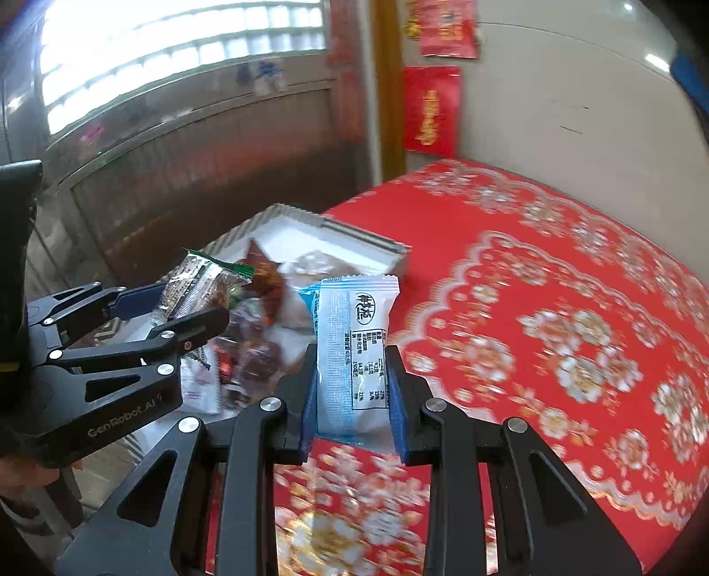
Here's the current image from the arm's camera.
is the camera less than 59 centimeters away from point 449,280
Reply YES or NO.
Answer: YES
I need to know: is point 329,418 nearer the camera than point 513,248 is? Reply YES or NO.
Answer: YES
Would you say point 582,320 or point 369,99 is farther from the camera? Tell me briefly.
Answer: It's point 369,99.
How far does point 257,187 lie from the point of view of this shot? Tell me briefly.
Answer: 54.7 centimeters.
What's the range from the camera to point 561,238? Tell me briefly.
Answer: It's 33.7 centimeters away.
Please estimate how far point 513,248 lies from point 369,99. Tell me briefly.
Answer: I'd say 56.4 centimeters.
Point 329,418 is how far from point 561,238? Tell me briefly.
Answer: roughly 44.2 centimeters
